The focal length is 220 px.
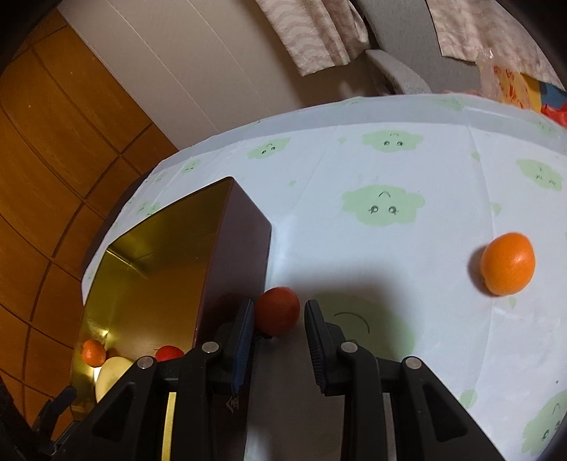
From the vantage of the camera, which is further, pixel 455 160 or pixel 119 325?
pixel 119 325

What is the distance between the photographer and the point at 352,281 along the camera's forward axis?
0.441 feet

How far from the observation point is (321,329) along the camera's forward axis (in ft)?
0.300

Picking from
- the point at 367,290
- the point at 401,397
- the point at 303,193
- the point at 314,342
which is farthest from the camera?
the point at 303,193

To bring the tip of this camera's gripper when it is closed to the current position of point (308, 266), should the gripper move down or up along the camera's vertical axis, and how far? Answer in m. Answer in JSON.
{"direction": "up", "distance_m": 0.023}

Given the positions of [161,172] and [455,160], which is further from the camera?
[161,172]

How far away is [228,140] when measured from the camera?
15.49 inches

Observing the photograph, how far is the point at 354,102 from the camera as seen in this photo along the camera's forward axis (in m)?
0.273

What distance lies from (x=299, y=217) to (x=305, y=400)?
14.2 cm

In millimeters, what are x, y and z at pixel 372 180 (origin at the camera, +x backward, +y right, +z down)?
(-172, 83, -59)

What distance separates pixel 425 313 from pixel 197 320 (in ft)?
0.402

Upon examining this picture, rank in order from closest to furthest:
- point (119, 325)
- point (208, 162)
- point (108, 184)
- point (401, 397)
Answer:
1. point (401, 397)
2. point (119, 325)
3. point (208, 162)
4. point (108, 184)

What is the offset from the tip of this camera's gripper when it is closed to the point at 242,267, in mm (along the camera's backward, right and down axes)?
(-7, -24, -23)

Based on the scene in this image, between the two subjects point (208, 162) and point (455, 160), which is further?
point (208, 162)

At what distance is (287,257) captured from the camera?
0.554ft

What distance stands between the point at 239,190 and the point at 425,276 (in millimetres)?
138

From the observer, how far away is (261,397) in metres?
0.114

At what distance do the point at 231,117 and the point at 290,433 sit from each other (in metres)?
1.430

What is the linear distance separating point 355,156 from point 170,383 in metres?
0.232

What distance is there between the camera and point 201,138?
4.376ft

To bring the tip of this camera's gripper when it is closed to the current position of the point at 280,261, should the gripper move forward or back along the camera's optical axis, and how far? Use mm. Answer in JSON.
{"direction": "forward", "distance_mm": 41}

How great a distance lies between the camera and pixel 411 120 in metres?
0.191

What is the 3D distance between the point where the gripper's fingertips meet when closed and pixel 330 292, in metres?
0.035

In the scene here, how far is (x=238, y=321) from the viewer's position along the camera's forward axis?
97 mm

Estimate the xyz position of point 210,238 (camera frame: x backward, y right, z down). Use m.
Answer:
(-0.219, -0.071, -0.009)

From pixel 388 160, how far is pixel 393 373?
18.1cm

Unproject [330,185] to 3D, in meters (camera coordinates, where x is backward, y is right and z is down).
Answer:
(-0.191, 0.048, -0.057)
